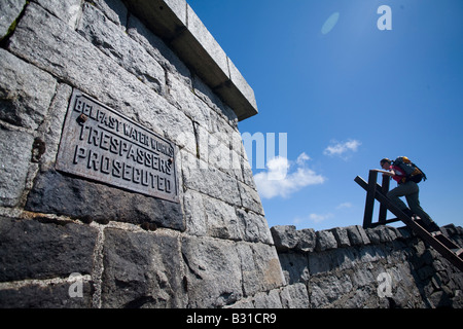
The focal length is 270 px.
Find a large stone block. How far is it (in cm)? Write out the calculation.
Position in the image: (100, 203)
Endpoints: (32, 190), (182, 217)
Span in pixels = √((182 − 32)² + (217 − 190)²) = 152 px
Actual span ≈ 73.2 cm
Distance from the camera = focal length × actual span ÷ span in pixels = 270 × 73.2 ÷ 152 = 130.0 cm
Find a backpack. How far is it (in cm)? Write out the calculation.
Position in the image: (410, 170)
Endpoints: (396, 158), (425, 180)
Span in pixels = √((425 − 396)² + (180 − 158)²) = 36 px
Actual span ≈ 52.4 cm
Distance from the camera = focal length × actual span ÷ span in pixels = 270 × 52.4 ÷ 36 = 393.0 cm
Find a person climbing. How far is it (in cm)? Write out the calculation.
Position in the image: (406, 192)
Endpoints: (382, 159), (432, 231)
Span in pixels = √((432 − 382)² + (231 − 159)²) = 88 px
Actual span ≈ 125.7 cm
Distance from the camera = focal length × actual span ÷ span in pixels = 270 × 125.7 ÷ 88 = 385.7 cm
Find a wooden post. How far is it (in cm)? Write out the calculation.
Position in the image: (369, 198)
Endpoints: (366, 227), (374, 171)
Span in pixels = √((374 − 366)² + (227 − 171)²) = 57 px
Actual span ≈ 80.9 cm
Distance from the camera = focal length × actual span ÷ span in pixels = 270 × 80.9 ÷ 57 = 383.2 cm
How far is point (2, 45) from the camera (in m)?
1.25
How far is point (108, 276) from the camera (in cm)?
124.8
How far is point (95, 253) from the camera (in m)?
1.25
